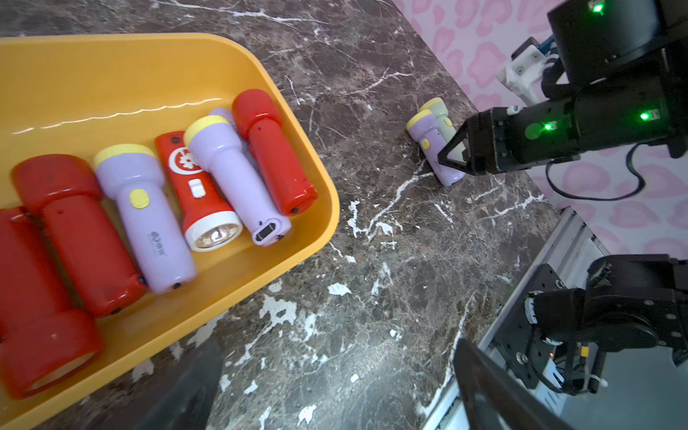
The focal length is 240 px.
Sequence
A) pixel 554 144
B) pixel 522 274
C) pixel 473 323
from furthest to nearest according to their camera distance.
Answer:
pixel 522 274
pixel 473 323
pixel 554 144

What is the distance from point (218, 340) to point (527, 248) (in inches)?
19.10

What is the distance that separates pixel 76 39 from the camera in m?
0.199

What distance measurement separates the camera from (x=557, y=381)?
0.326 metres

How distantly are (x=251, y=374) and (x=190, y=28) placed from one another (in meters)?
0.422

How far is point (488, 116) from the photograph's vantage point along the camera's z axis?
0.874ft

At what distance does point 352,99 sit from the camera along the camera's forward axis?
404 mm

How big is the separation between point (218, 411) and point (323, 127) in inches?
12.78

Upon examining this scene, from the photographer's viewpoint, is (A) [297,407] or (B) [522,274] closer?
(A) [297,407]

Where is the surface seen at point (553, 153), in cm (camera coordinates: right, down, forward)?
(21.7, -5.7, 24.0)

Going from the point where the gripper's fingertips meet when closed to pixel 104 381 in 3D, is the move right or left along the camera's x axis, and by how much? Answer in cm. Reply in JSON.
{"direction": "left", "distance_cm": 13.1}

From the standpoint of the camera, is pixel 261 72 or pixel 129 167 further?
pixel 261 72

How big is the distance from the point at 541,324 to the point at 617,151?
0.366 meters

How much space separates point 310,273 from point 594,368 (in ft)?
1.432

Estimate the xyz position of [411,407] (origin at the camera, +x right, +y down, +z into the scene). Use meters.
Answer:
(0.079, 0.190, 0.252)

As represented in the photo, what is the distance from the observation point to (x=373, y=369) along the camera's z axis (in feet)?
0.830

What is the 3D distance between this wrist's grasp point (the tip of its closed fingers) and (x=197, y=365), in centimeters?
4.9

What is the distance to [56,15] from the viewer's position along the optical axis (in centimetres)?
27.9

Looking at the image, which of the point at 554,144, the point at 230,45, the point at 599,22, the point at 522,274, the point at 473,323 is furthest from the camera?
the point at 522,274

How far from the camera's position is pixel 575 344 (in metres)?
0.346

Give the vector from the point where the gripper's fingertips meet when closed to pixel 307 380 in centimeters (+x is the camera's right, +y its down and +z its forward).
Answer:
(-2.7, 9.7, 13.3)

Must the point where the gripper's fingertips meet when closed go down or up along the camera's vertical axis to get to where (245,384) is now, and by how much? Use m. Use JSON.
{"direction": "down", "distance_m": 0.089}

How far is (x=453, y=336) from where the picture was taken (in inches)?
11.85

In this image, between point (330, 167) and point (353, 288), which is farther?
point (330, 167)

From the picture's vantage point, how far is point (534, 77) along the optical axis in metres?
0.284

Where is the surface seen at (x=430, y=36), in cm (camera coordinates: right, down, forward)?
(23.7, -41.7, 60.4)

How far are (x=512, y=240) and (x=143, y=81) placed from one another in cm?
55.2
